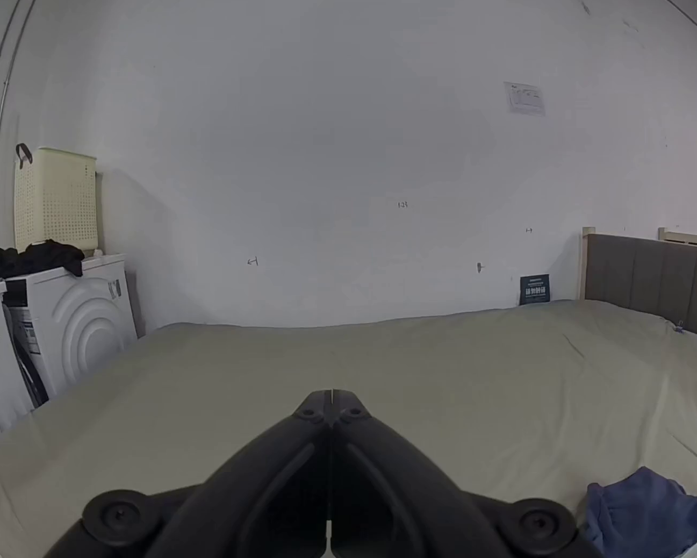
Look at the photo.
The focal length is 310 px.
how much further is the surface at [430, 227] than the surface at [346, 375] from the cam about 0.465m
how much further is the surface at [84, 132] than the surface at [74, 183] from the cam about 0.155m
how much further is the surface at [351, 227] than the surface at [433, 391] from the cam about 0.567m
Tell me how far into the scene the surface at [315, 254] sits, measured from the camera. about 1.247m
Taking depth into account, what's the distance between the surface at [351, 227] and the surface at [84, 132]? about 1.546m
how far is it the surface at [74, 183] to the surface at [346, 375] about 1.388m
